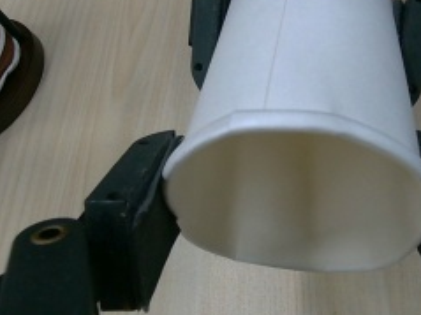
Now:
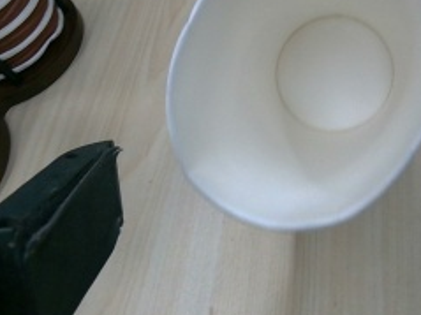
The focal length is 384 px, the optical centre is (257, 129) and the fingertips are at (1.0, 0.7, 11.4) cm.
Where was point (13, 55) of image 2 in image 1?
out of view
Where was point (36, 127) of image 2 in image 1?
[4, 165]
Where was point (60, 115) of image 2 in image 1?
[28, 148]
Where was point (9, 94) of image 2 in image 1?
out of view
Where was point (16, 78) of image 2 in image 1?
out of view
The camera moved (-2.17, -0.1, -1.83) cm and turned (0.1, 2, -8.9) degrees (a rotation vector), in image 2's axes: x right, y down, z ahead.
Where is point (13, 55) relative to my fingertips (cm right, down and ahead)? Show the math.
In image 1: out of view, so can't triangulate
Depth: about 24.0 cm
Right of the camera: about -15.4 cm
Down from the camera: about -4.7 cm
From the fingertips = (right, down, depth) - fingertips = (-15.4, -4.7, 24.0) - (1.0, 0.7, 11.4) = (-16.4, -5.4, 12.6) cm
Between the fingers? no
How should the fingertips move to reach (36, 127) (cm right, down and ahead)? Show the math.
In image 1: (4, 165)
Lens distortion: small
Without the rotation = (4, 165) rotated by (-0.1, -2, 8.9) degrees = (-18, 125)
Disparity in x = -18 - 36 = -54 px
Pixels from centre = -18 - 257 = -275 px
Depth = (focal length * move right - pixels from centre * move ahead) / disparity = (384 * (-2.17) - (-275) * (-1.83)) / (-54) = (-833.28 - 503.25) / (-54) = -1336.53 / (-54) = 24.8 cm
Right of the camera = (x - centre x) * depth / focal length = (36 - 257) * 24.8 / 384 = -14.3 cm
Down from the camera = (y - centre y) * depth / focal length = (127 - 129) * 24.8 / 384 = -0.1 cm
From the fingertips = (right, down, depth) - fingertips = (-14.3, -0.1, 24.8) - (1.0, 0.7, 11.4) = (-15.3, -0.8, 13.4) cm
Between the fingers? no
